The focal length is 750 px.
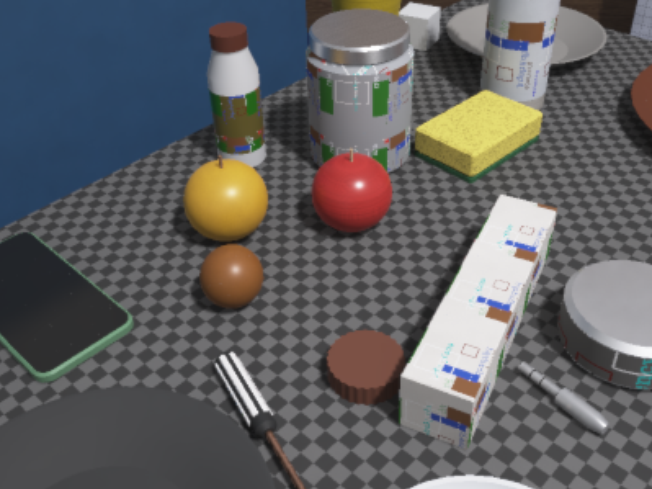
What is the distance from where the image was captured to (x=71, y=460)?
1.358ft

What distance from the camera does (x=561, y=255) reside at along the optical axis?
0.544 meters

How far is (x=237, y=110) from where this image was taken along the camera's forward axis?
610 millimetres

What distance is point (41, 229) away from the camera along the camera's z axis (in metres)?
0.587

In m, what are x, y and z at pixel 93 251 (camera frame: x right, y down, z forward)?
(-0.175, 0.004, 0.565)

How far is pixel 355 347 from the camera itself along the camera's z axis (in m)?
0.462

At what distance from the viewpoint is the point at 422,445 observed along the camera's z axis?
423mm

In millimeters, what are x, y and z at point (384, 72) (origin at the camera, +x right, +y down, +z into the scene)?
(45, -131, 563)

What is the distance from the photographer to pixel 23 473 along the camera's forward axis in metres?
0.406

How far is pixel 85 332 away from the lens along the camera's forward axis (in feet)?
1.598

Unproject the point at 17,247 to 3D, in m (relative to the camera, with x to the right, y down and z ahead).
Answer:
(-0.230, 0.002, 0.558)

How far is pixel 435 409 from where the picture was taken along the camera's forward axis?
0.411 meters
